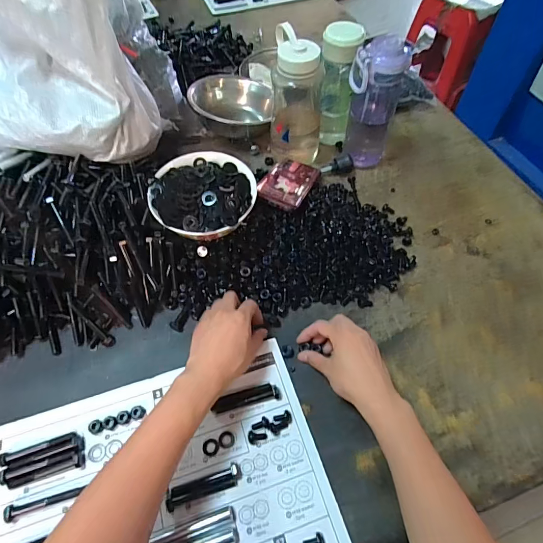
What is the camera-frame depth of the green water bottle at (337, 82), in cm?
66.3
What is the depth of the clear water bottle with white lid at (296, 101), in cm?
63.4
